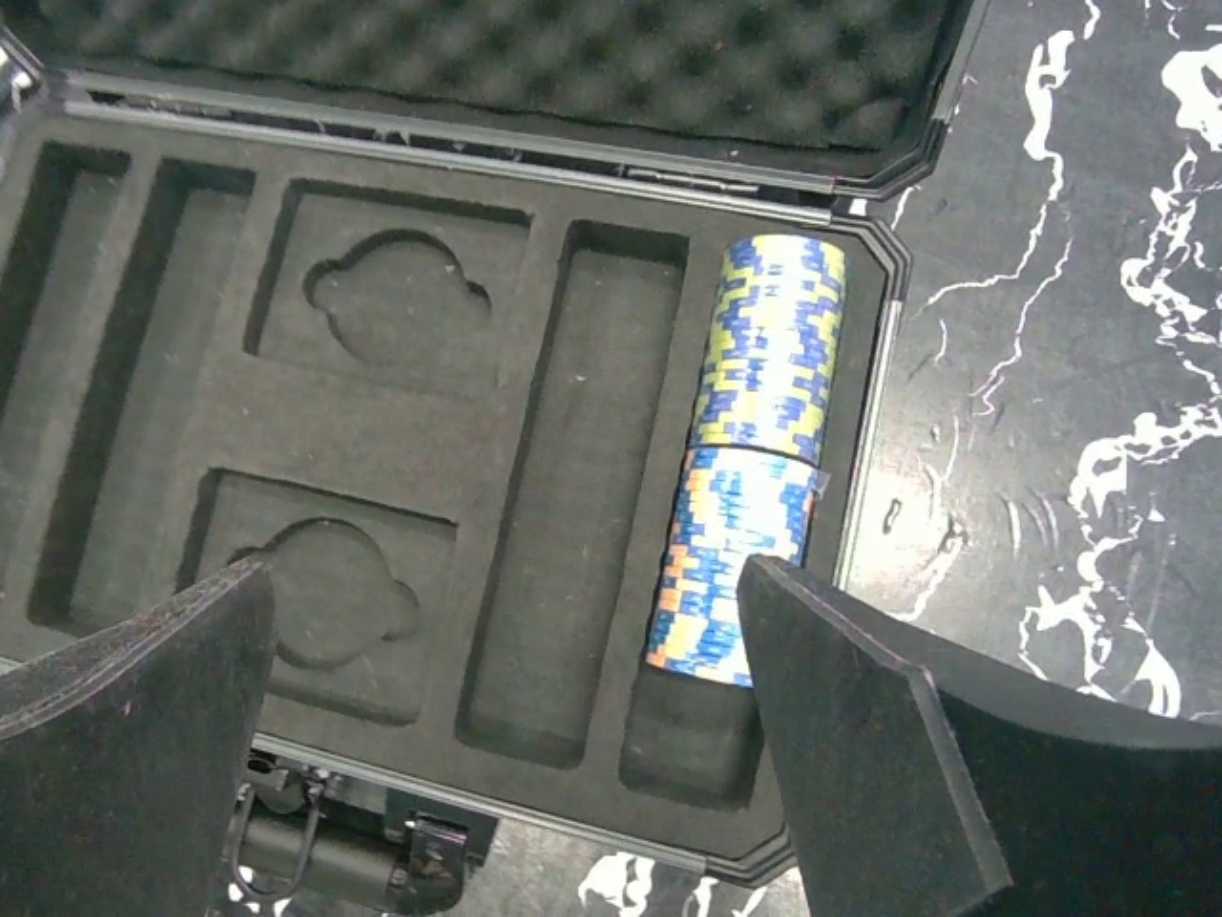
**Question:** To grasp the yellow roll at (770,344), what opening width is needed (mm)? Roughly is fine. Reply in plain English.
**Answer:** I'd estimate 37 mm.

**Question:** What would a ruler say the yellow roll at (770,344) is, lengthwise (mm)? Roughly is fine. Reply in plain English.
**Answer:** Around 65 mm long.

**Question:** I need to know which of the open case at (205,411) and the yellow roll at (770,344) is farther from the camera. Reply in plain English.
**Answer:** The more distant is the open case.

